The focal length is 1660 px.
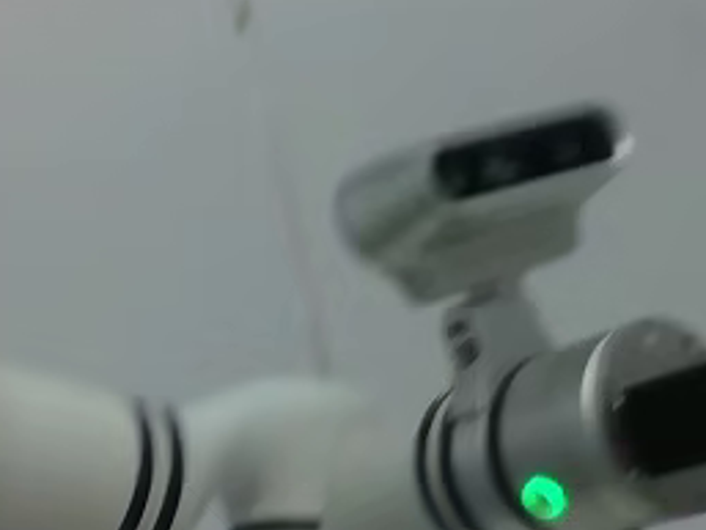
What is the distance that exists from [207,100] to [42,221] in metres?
0.106

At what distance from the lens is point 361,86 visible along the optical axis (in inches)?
34.81

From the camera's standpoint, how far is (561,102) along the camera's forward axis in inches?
35.41

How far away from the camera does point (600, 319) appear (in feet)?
2.917

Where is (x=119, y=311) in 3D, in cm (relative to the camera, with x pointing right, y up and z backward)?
(-11.9, -2.4, -85.2)

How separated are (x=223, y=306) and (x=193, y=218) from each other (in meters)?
0.048

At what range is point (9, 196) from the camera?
2.791 ft

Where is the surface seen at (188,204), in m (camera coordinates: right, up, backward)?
(-0.086, 0.031, -0.863)

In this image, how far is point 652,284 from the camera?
35.24 inches

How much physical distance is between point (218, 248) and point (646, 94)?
0.818 feet

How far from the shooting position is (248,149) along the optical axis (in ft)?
2.859

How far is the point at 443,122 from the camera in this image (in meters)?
0.888

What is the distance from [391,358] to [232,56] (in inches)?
7.08

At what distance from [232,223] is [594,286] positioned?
19.7 cm

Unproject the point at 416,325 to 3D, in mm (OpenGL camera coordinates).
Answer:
(33, -32, -873)

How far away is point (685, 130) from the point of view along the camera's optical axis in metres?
0.908

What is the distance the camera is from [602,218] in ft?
2.938
